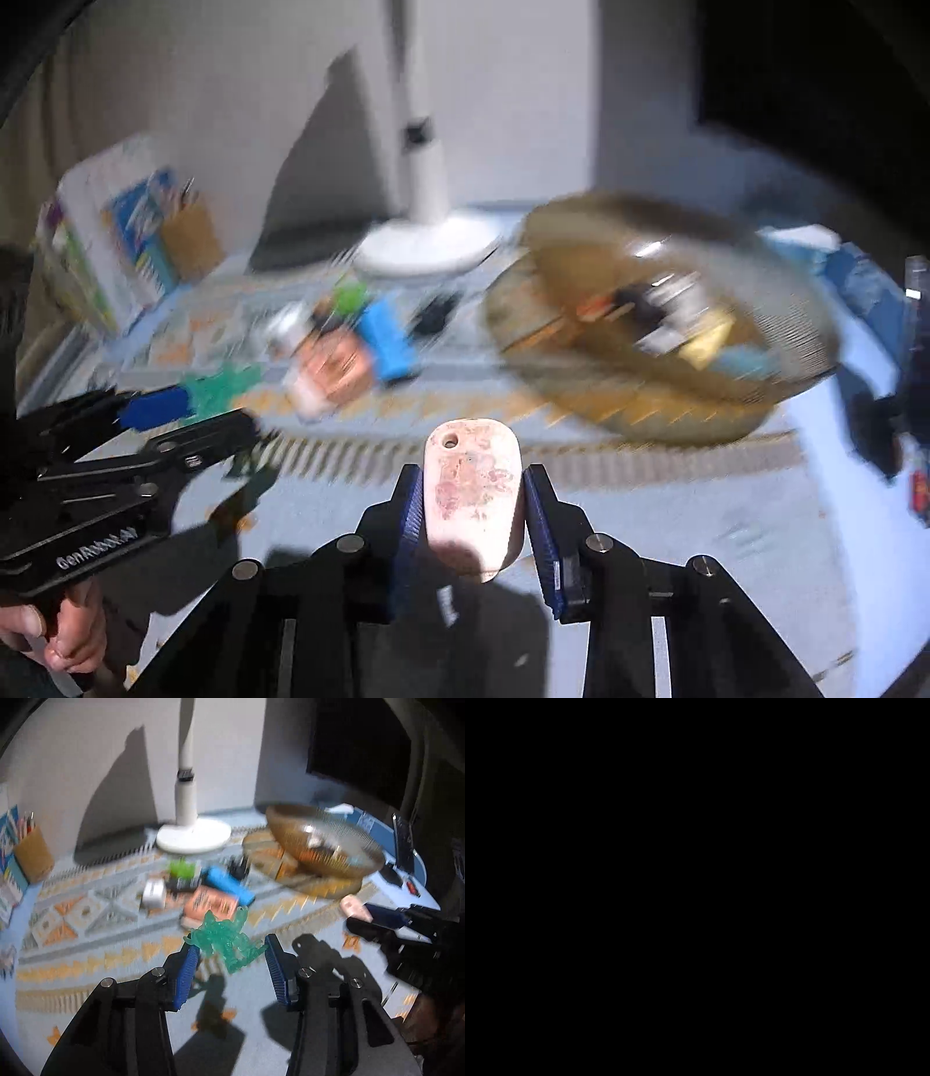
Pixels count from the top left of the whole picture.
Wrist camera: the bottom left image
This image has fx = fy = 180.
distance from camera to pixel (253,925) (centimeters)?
21.4
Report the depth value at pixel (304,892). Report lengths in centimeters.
26.1
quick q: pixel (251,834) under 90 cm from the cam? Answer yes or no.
Yes
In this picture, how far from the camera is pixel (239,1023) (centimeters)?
13.1
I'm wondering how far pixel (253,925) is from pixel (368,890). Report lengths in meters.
0.255
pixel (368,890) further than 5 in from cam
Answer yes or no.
Yes
